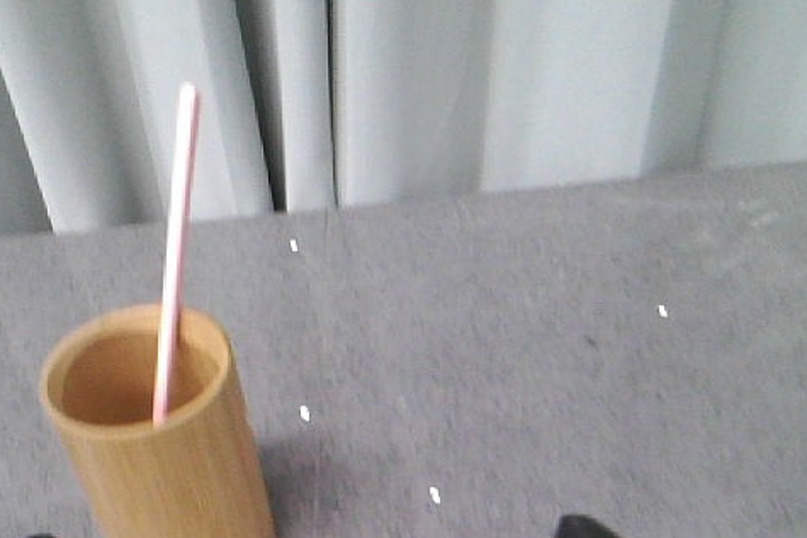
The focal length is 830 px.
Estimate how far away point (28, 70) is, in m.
0.612
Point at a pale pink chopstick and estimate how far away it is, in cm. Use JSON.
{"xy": [187, 99], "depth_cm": 34.0}
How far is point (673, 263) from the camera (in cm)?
56.2
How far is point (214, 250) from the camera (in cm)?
64.7
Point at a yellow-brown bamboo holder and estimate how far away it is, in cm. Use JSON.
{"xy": [175, 489], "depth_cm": 33.6}
